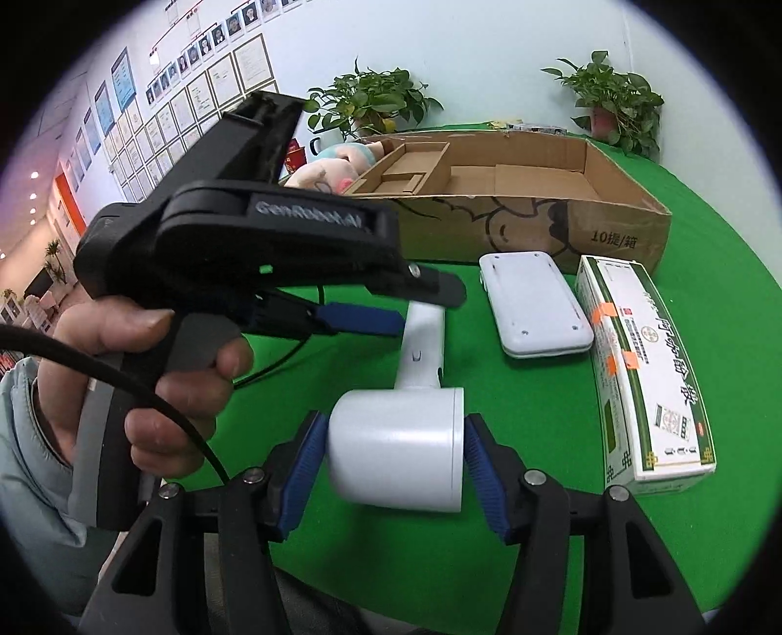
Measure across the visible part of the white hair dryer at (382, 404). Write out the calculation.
Physical span ~ 5.0 cm
Edge pixels: (336, 402), (464, 409)
Apparent span = sqrt((464 - 336)**2 + (409 - 402)**2) = 128 px
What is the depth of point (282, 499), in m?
0.067
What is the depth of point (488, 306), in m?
0.223
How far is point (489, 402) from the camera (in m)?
0.168
